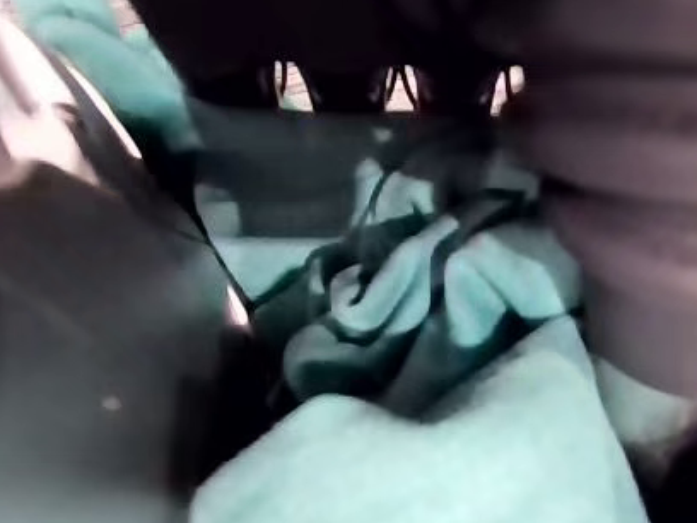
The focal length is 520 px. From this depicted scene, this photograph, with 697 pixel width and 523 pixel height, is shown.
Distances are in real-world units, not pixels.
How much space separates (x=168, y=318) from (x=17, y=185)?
0.031 meters

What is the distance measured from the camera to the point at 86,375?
0.274ft

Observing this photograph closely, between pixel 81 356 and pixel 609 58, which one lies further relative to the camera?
pixel 81 356

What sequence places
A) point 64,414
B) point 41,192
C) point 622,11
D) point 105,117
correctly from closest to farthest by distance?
1. point 622,11
2. point 64,414
3. point 41,192
4. point 105,117

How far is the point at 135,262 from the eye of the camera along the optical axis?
0.354 feet

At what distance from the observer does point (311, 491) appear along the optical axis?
65 millimetres

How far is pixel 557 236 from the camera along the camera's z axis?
7.0cm

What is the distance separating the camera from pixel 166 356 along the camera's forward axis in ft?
0.335

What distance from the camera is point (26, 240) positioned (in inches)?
3.67

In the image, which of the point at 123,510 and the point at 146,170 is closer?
the point at 123,510

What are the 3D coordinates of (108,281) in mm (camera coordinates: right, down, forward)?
(-42, 4, 100)

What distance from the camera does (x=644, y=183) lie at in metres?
0.058

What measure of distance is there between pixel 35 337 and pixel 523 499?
76 mm

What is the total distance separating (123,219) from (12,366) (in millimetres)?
41

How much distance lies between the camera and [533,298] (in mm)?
75

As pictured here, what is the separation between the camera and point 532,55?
0.063 m

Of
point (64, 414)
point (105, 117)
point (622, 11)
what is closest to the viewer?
point (622, 11)

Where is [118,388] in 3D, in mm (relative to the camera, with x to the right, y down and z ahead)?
(-35, 20, 85)

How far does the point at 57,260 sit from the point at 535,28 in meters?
0.083

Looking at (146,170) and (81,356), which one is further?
(146,170)

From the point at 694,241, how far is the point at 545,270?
2.1 cm

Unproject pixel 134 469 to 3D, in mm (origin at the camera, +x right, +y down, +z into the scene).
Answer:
(-29, 29, 76)
